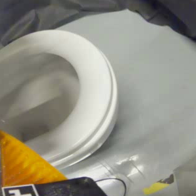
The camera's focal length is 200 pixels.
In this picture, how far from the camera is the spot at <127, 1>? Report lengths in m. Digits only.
0.941

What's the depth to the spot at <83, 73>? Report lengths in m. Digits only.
0.399

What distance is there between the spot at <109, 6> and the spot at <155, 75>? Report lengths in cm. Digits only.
51.0

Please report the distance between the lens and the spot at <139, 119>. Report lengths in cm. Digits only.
70.5

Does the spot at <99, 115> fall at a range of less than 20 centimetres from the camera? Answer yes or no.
No.

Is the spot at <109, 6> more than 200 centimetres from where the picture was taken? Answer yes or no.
No.

